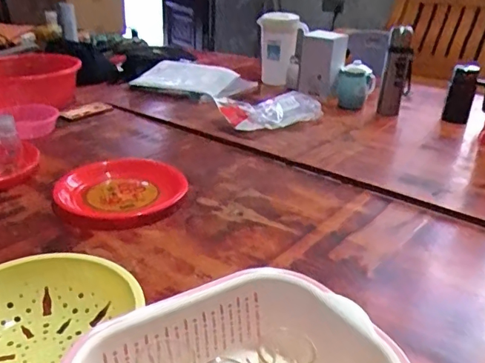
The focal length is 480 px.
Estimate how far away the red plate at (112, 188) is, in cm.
102.8
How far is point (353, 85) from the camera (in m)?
1.502
